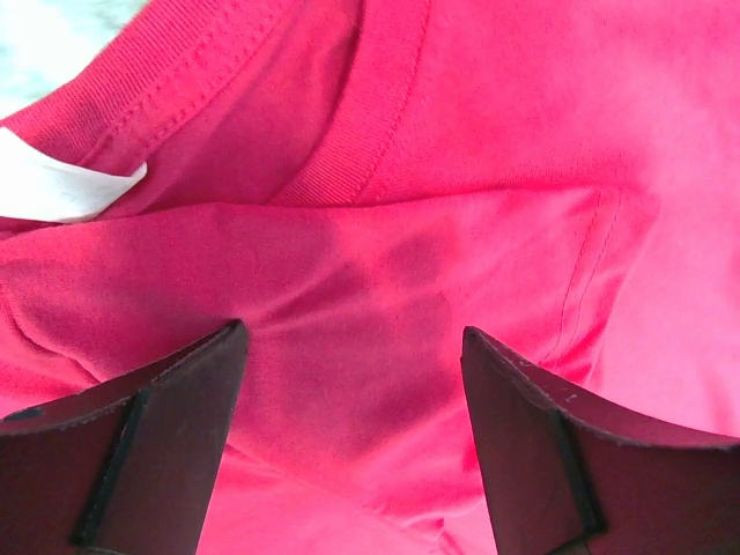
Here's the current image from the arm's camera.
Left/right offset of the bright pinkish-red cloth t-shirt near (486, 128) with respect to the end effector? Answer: 0.04 m right, approximately.
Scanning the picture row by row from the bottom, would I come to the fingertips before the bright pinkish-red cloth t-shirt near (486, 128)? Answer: Yes.
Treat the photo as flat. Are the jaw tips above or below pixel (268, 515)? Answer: In the photo, the jaw tips are above pixel (268, 515).
